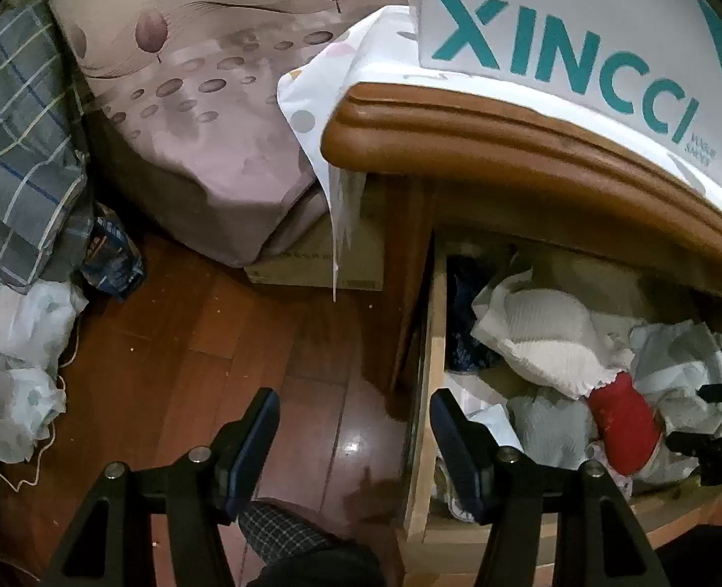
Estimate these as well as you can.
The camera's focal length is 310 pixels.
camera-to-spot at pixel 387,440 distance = 47.0 cm
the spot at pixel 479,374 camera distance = 26.2 cm
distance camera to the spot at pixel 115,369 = 54.5 cm
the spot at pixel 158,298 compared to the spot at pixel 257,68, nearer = The spot at pixel 257,68
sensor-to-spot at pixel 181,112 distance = 37.9 cm
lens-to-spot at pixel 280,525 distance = 35.5 cm
